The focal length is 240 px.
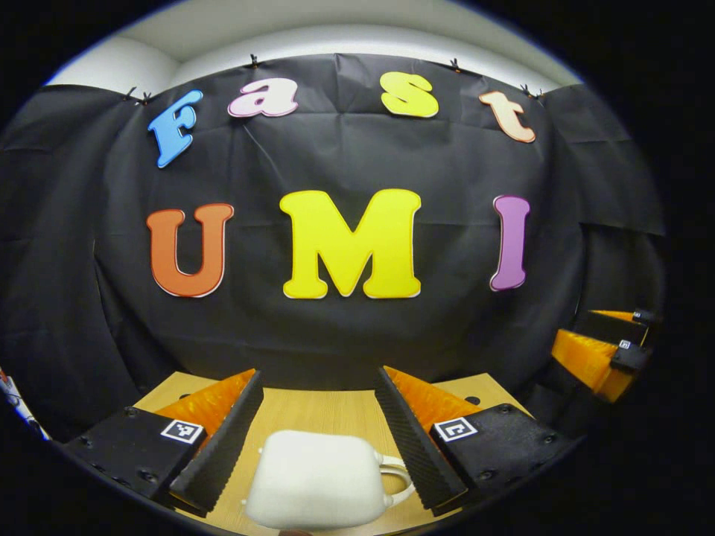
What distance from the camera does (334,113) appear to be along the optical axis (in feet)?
1.529

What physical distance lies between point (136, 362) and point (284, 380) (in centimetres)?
57.6

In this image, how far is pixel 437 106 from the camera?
45.7cm

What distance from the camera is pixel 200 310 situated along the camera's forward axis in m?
0.528

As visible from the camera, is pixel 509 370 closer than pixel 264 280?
No

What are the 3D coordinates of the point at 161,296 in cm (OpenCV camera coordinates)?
(-56.0, 9.5, 50.6)

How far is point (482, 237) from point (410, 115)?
1.251ft

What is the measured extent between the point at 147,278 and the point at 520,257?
3.472 ft

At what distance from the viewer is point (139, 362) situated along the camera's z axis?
499mm

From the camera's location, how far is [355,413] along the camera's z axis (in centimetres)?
51.1

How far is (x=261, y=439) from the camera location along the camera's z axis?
1.204 feet

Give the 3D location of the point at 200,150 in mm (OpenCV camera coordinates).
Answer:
(-411, -372, 462)

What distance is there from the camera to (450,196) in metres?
0.495

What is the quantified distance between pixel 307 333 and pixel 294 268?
0.190 metres

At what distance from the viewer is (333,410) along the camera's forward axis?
52.0cm

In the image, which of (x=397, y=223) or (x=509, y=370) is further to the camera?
(x=509, y=370)
